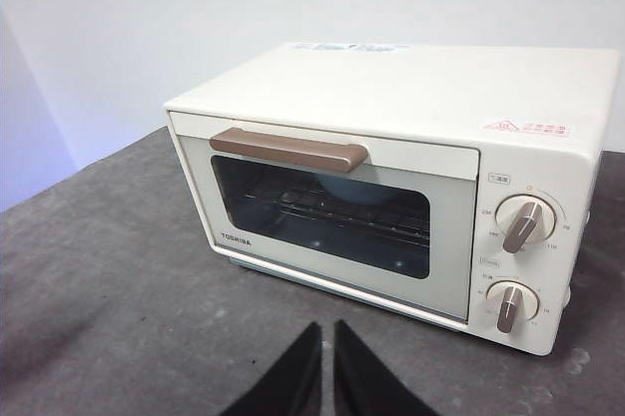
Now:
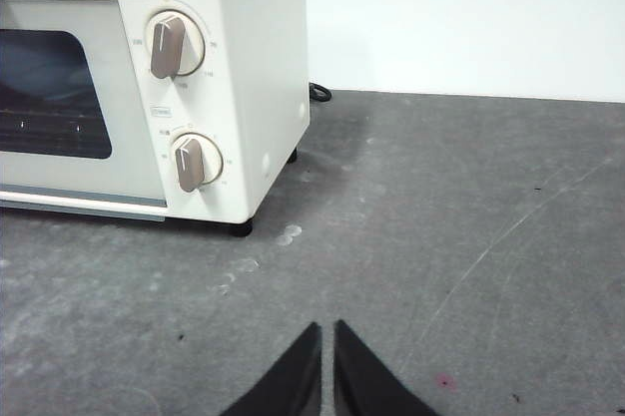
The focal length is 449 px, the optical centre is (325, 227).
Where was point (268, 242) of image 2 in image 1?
[556, 368]
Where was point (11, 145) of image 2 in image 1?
[338, 251]
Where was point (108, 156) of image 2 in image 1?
[423, 277]
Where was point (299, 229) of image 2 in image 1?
[586, 355]
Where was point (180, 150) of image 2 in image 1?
[507, 302]
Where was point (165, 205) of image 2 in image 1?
[465, 322]
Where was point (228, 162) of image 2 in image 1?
[545, 310]
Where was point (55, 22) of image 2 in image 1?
[411, 184]
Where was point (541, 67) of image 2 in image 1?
out of view
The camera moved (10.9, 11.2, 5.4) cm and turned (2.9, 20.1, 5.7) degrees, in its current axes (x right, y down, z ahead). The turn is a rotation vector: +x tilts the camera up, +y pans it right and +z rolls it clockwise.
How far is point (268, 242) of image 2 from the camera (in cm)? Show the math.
Same point in image 1: (556, 368)
Lens distortion: small
Without the rotation = (556, 368) rotated by (-2.9, -20.1, -5.7) degrees = (395, 362)
Disparity in x = 395 - 268 = 127 px
Pixels from centre = 395 - 325 = 70 px
Depth = (focal length × move right - pixels from centre × move ahead) / disparity = (449 × 10.9 - 70 × 5.4) / 127 = (4894.1 - 378) / 127 = 4516.1 / 127 = 35.6 cm
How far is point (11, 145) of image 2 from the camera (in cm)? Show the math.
Same point in image 1: (338, 251)
Lens distortion: small
Without the rotation = (338, 251) rotated by (-2.9, -20.1, -5.7) degrees = (179, 283)
Disparity in x = 179 - 11 = 168 px
Pixels from centre = 179 - 325 = -146 px
Depth = (focal length × move right - pixels from centre × move ahead) / disparity = (449 × 10.9 - (-146) × 5.4) / 168 = (4894.1 - (-788.4)) / 168 = 5682.5 / 168 = 33.8 cm
